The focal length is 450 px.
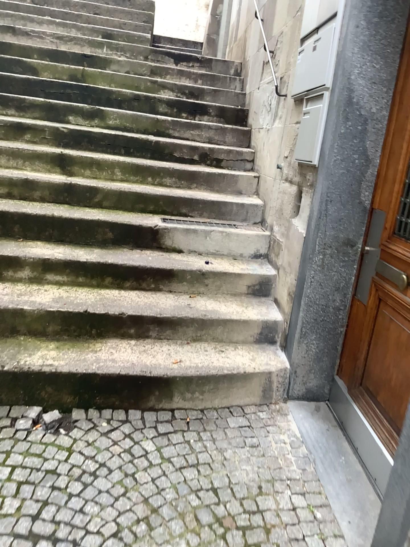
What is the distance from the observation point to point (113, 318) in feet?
7.56

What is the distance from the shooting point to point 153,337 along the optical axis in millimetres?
2299

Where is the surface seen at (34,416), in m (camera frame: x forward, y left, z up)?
(1.91, 0.71, -0.63)

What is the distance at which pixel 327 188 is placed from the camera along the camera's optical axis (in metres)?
2.06

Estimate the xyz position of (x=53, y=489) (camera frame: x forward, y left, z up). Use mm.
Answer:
(1570, 521, -766)

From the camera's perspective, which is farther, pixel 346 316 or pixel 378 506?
pixel 346 316

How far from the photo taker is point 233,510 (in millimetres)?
1566

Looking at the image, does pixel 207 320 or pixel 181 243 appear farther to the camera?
pixel 181 243

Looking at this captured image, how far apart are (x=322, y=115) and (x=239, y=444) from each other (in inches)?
58.4

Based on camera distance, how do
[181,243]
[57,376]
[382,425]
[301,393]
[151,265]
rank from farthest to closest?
1. [181,243]
2. [151,265]
3. [301,393]
4. [57,376]
5. [382,425]

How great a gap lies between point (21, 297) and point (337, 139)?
5.46 ft

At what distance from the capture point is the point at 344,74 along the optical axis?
6.30 feet

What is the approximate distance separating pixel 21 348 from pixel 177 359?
0.71 m

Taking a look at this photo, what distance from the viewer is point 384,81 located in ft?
6.23

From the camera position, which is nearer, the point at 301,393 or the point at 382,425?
the point at 382,425

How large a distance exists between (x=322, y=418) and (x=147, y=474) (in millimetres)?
892

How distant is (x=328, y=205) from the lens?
207 centimetres

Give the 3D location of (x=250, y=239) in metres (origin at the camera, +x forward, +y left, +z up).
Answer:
(2.89, -0.29, 0.18)

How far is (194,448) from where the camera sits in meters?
1.86

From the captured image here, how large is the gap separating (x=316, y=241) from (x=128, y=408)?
1.15 meters

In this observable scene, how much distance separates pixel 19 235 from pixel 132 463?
1.54 m

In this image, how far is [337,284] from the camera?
215 centimetres

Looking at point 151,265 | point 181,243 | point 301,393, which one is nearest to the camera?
point 301,393
